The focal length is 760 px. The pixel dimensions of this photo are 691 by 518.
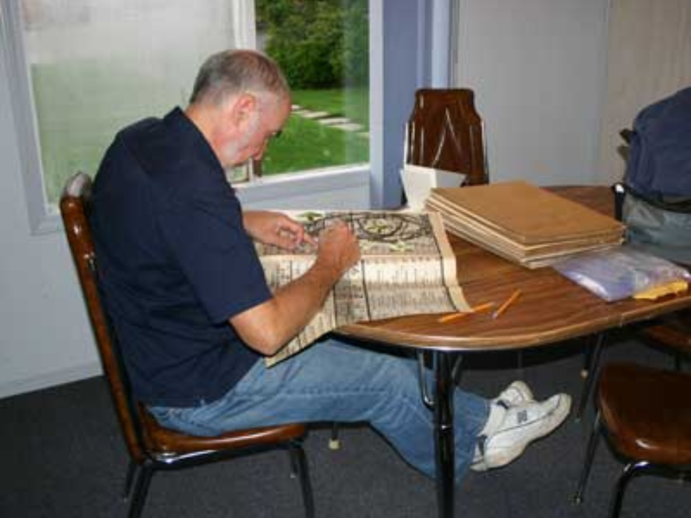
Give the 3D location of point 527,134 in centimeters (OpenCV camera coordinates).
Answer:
(82, -56, 341)

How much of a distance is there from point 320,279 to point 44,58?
1.56 meters

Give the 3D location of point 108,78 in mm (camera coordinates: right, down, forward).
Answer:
(-803, -611, 2568)

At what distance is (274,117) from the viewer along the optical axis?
4.70 ft

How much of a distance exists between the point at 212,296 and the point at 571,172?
271 cm

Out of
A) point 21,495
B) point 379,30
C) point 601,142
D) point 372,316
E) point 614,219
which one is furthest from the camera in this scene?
point 601,142

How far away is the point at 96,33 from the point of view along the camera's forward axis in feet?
8.20

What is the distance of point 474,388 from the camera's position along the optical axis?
2.61m

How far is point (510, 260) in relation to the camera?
161 cm

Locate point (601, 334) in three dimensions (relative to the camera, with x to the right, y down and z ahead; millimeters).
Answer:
(824, 244, 2439)

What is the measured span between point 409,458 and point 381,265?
0.52 m

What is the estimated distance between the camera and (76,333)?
8.71 ft

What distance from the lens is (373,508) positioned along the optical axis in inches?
79.5

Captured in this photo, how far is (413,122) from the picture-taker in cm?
267

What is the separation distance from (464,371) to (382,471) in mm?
660

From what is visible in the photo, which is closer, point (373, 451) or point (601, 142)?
point (373, 451)

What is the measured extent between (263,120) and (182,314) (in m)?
0.40

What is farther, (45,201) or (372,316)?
(45,201)

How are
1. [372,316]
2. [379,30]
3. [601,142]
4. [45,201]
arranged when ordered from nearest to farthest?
[372,316]
[45,201]
[379,30]
[601,142]

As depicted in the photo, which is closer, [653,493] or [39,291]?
[653,493]

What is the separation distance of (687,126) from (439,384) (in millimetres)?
1004

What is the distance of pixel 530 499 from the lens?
2057 mm

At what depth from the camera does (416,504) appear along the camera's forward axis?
2.03m
